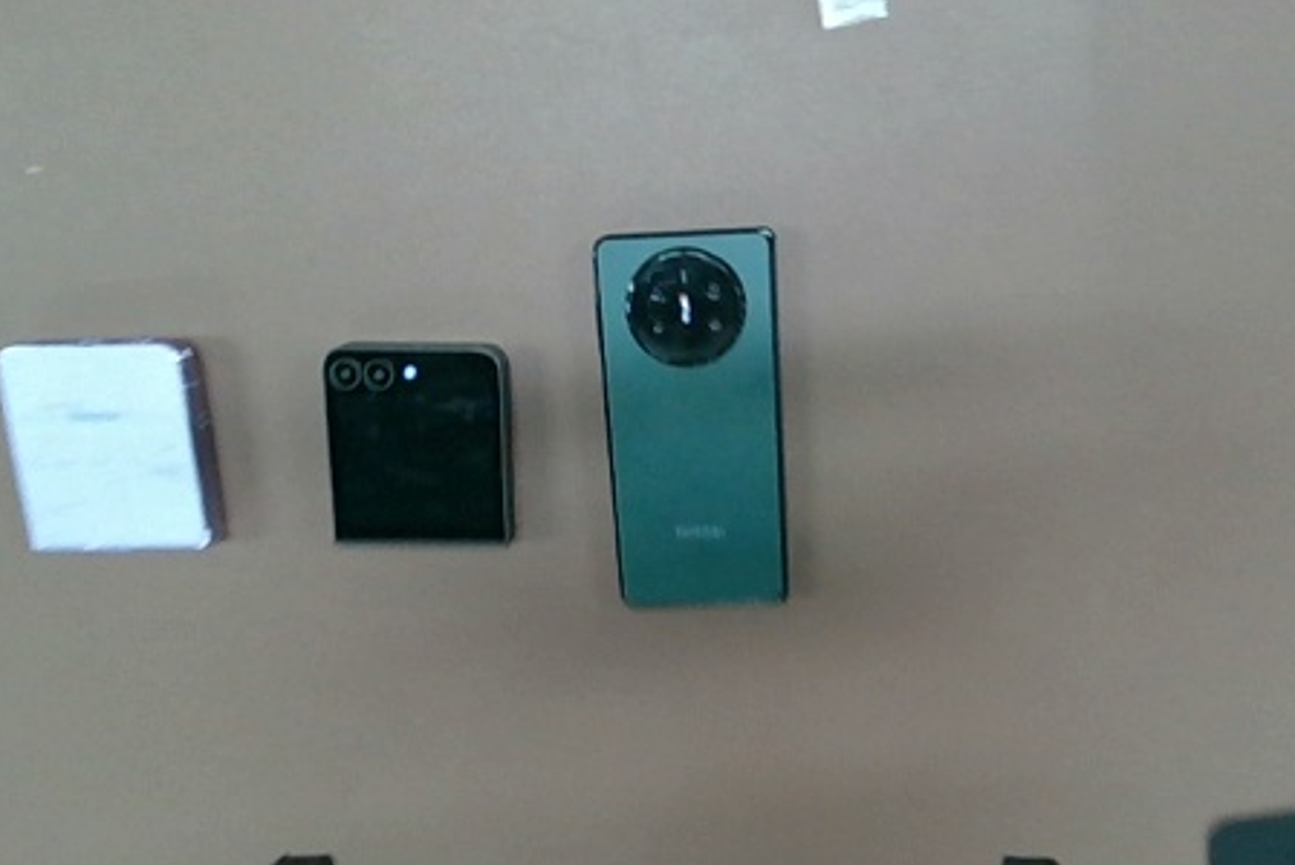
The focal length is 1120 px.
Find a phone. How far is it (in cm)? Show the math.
Position in the image: (683, 296)
Edge pixels: (682, 231), (699, 604)
Size in the image = √((699 − 682)² + (604 − 231)²) = 373 px
Actual size ≈ 15.4 cm
Distance from the camera = focal length × actual size / size in the image = 1120 × 15.4 / 373 = 46.2 cm
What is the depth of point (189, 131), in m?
0.43
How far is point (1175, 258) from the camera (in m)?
0.45
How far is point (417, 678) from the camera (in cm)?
49.6
